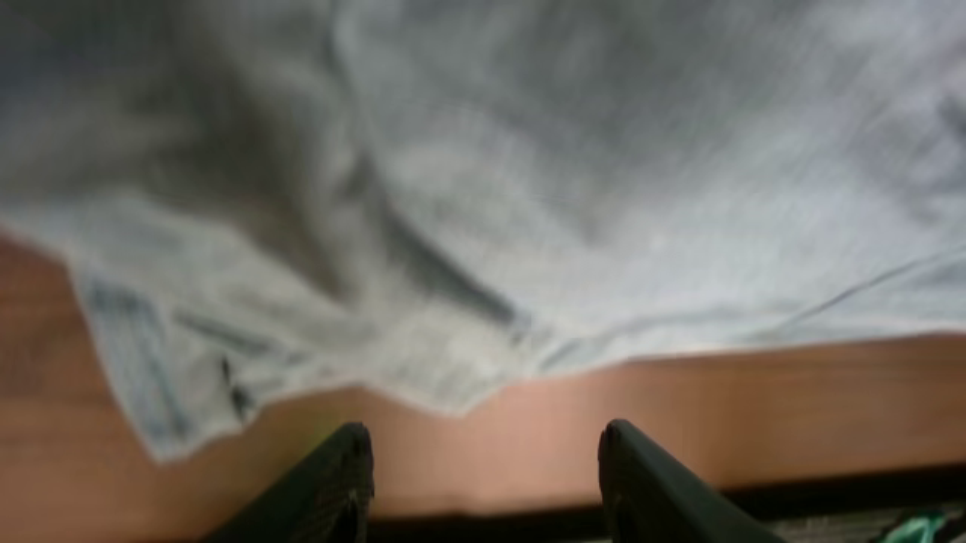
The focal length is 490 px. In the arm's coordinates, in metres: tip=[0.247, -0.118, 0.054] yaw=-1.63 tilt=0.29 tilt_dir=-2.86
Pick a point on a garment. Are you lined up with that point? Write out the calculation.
Garment: pixel (433, 201)
Going straight down, the gripper lands at: (462, 248)
Error right in the image ~ -0.008 m
Error up in the image ~ 0.015 m
Image right, in the arm's axes = (cos(yaw), sin(yaw)) = (cos(-1.63), sin(-1.63)) = (-0.059, -0.998)
Image up, in the arm's axes = (-sin(yaw), cos(yaw)) = (0.998, -0.059)
Move = error right * image right + error up * image up = -0.008 * (-0.059, -0.998) + 0.015 * (0.998, -0.059) = (0.015, 0.007) m
Goal = tip + move = (0.247, -0.118) + (0.015, 0.007) = (0.262, -0.111) m
Distance to move = sqrt(0.015**2 + 0.007**2) = 0.017 m
Lined up (within 0.02 m)? 0.017 < 0.02, so yes
